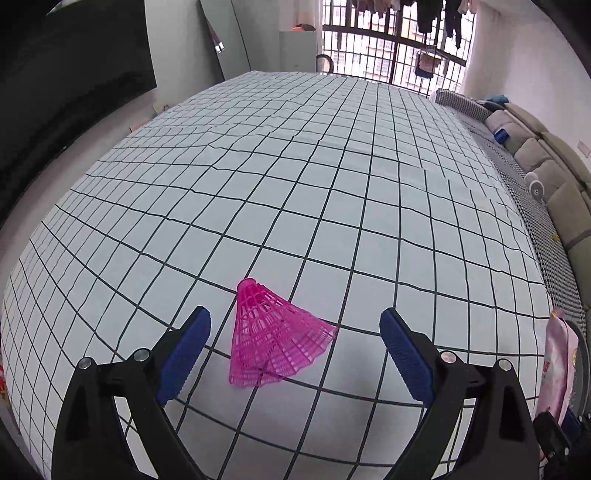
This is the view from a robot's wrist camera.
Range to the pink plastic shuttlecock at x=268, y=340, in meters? ~0.145 m
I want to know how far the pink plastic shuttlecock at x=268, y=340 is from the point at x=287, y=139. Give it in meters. ~0.279 m
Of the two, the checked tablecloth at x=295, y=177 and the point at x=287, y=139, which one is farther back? The point at x=287, y=139
